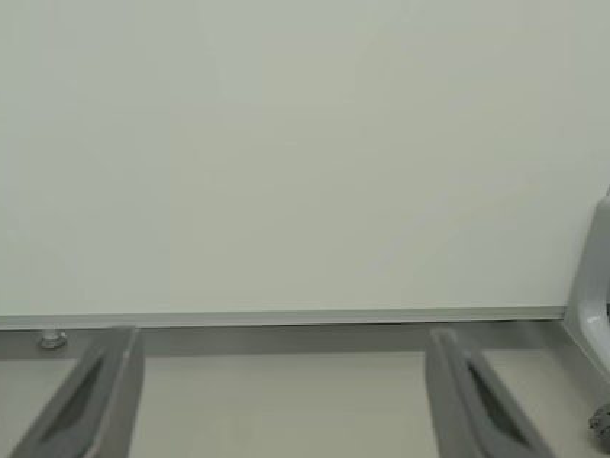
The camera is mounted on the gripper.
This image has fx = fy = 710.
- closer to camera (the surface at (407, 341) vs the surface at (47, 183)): the surface at (47, 183)
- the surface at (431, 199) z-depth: 827mm
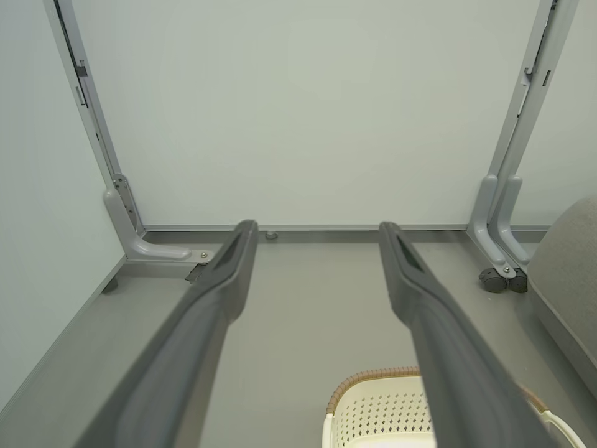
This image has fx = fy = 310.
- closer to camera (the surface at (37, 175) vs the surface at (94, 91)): the surface at (37, 175)
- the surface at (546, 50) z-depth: 613mm
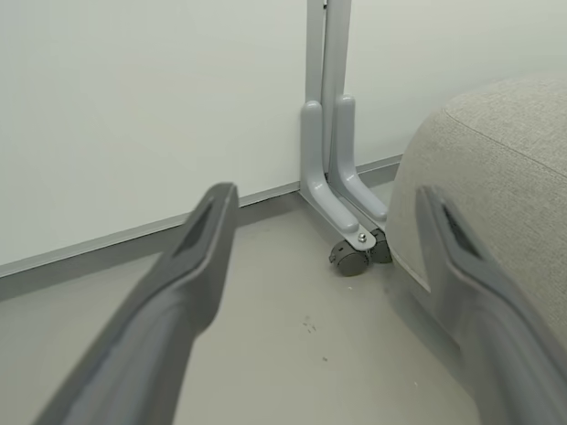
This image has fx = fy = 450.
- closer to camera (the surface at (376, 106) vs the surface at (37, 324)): the surface at (37, 324)
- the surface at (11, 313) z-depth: 689mm
